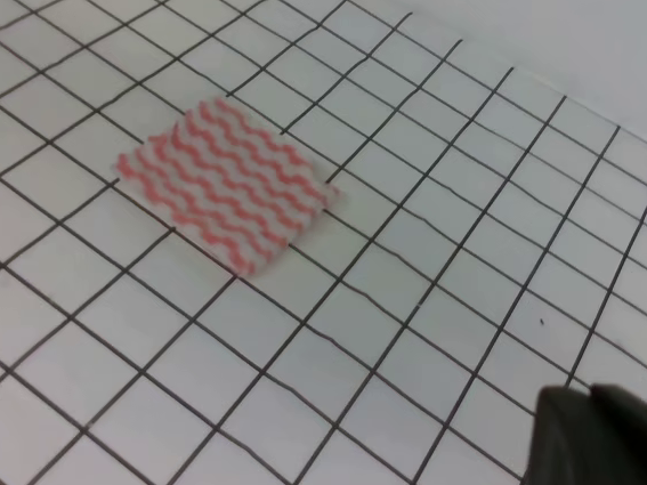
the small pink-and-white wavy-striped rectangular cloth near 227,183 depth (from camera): 0.418 m
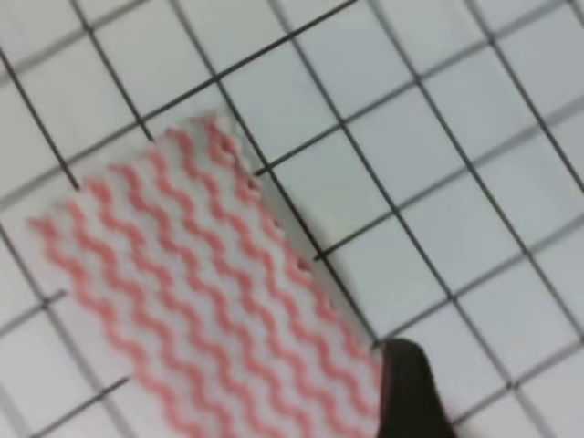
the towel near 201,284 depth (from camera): 0.243 m
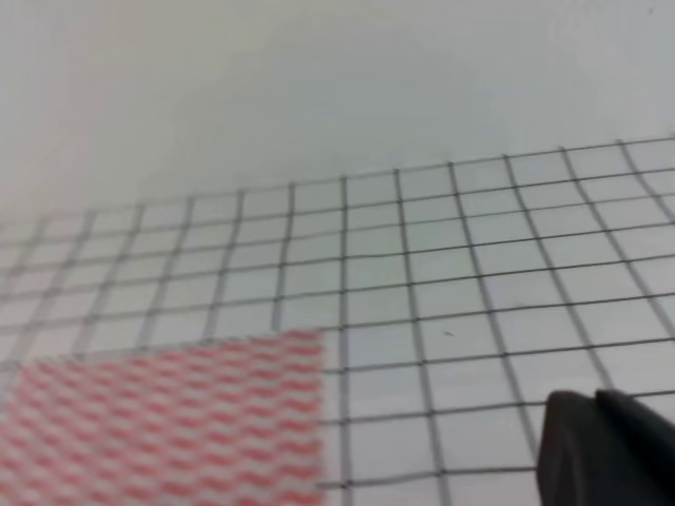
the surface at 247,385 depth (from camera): 0.366 m
